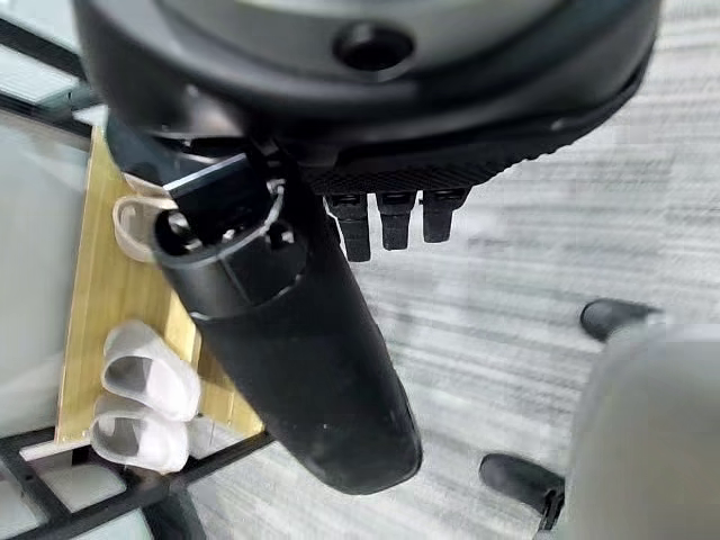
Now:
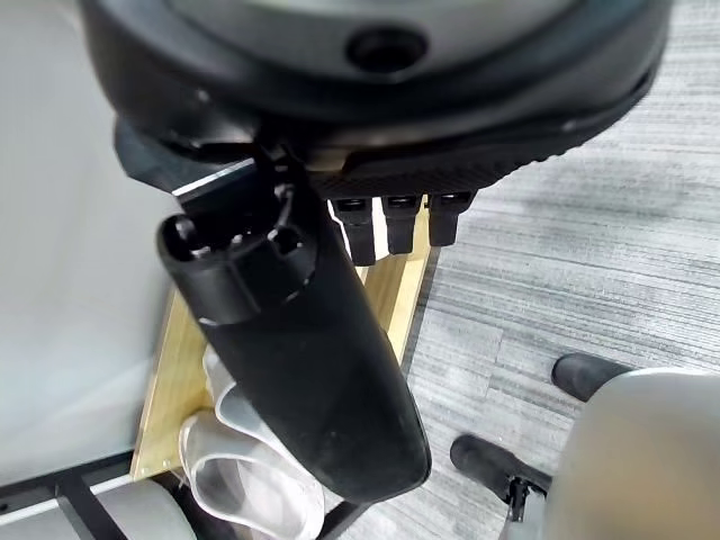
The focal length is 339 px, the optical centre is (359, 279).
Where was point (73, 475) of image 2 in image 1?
[6, 442]
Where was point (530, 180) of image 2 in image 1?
hidden
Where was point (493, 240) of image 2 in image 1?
hidden
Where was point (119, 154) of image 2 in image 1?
on the gripper
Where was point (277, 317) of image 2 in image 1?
on the gripper
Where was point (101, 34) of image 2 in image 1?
on the gripper
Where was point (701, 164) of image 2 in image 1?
hidden
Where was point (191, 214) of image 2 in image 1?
on the gripper
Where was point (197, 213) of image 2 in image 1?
on the gripper
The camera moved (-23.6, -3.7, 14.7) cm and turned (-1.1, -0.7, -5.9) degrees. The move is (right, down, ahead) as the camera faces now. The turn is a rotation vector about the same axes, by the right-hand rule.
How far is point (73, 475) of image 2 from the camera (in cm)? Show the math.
Same point in image 1: (6, 442)
Lens distortion: too large to triangulate
Depth ≈ 35.4 cm
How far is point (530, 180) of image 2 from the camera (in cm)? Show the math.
Same point in image 1: hidden, so can't triangulate
Depth ≈ 56.3 cm
